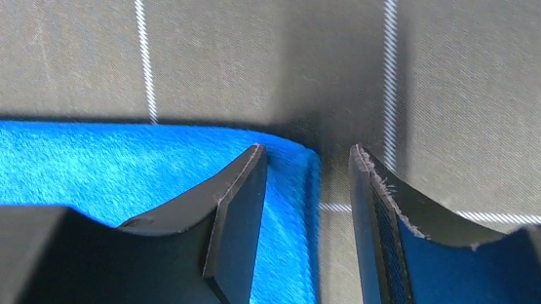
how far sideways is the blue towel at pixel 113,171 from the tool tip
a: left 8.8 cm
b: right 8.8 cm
a
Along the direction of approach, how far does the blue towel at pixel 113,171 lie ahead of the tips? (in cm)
0.7 cm
